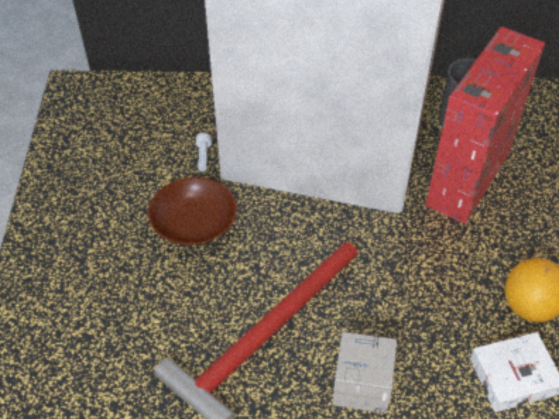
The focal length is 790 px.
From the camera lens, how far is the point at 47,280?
1061 mm

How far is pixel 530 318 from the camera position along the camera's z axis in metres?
0.98

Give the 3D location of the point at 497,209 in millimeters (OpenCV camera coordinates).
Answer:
(319, 0, 1139)

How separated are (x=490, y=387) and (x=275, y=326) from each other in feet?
0.90

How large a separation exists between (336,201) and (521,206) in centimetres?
27.3

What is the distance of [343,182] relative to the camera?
1115mm

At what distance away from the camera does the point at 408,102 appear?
975 mm

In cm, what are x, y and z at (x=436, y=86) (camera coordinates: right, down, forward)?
(26.2, -20.5, 131.1)

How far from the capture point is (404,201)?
3.766ft

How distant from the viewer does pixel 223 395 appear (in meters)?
0.95

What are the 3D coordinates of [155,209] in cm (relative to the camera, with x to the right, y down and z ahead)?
(-17.2, 0.0, 111.6)

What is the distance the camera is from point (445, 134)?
3.372 feet

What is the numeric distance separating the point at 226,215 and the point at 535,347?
454mm

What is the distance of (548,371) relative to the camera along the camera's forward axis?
3.069 feet

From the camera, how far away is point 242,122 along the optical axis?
107.7 centimetres

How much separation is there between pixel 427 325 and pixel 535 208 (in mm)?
272
